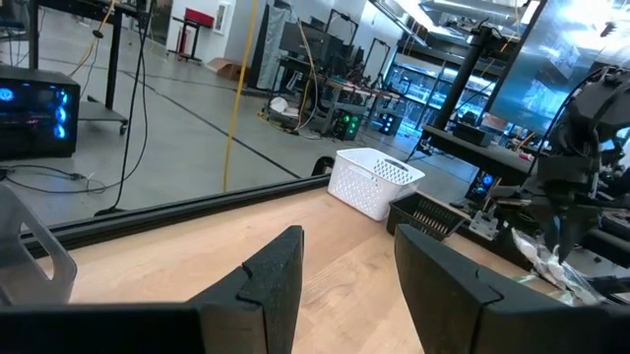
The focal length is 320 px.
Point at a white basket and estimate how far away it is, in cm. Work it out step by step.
Pixel: (370, 177)
Edges: (335, 164), (397, 195)
Size in the image = √((397 - 335)² + (195 - 164)²) = 69 px
Real size ≈ 13.2 cm
Distance from the camera = focal length · real size / size in the image = 320 · 13.2 / 69 = 61.2 cm
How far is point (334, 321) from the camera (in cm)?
32.9
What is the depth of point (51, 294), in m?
0.176
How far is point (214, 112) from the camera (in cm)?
414.8
